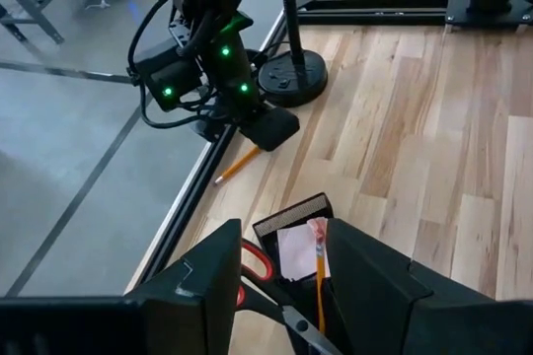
- sideways alignment to the pencil near (217, 181) (inches; count left as positive): 3.3
- forward reach from the jaw tips to the pencil near (217, 181) (inches): 15.9
- end effector tip to the red-handled scissors near (279, 311) distance (inches): 8.6
